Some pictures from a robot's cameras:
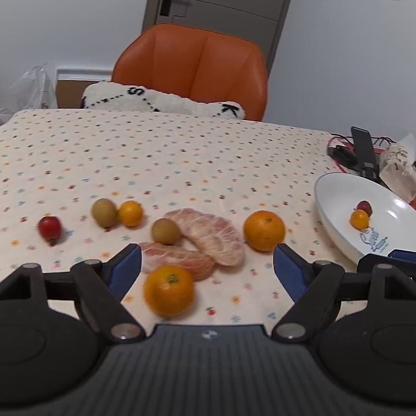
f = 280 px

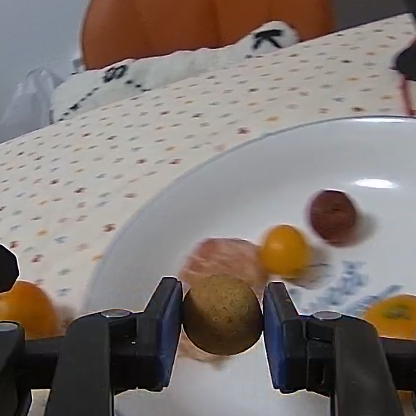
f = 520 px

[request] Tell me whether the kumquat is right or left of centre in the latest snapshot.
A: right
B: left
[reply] A
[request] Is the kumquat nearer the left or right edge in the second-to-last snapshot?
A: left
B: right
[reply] A
